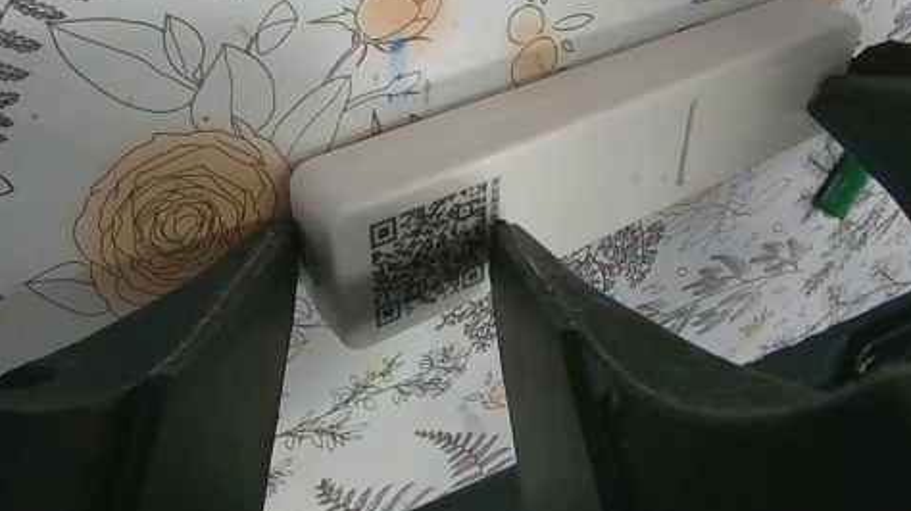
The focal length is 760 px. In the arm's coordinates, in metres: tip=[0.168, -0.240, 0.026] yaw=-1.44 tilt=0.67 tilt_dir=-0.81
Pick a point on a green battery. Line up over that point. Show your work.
Green battery: at (838, 196)
Going straight down, the gripper lands at: (391, 238)
Error right in the image ~ 0.182 m
Error up in the image ~ -0.052 m (measured parallel to the ground, though from here the point appears above the landing spot)
Image right, in the arm's axes = (cos(yaw), sin(yaw)) = (cos(-1.44), sin(-1.44)) = (0.130, -0.991)
Image up, in the arm's axes = (-sin(yaw), cos(yaw)) = (0.991, 0.130)
Move = error right * image right + error up * image up = 0.182 * (0.130, -0.991) + (-0.052) * (0.991, 0.130) = (-0.028, -0.187) m
New position = tip + move = (0.168, -0.240) + (-0.028, -0.187) = (0.140, -0.427) m
Distance to move = sqrt((-0.028)**2 + (-0.187)**2) = 0.189 m
Lined up to begin with (within 0.02 m)? 0.189 >= 0.02, so no
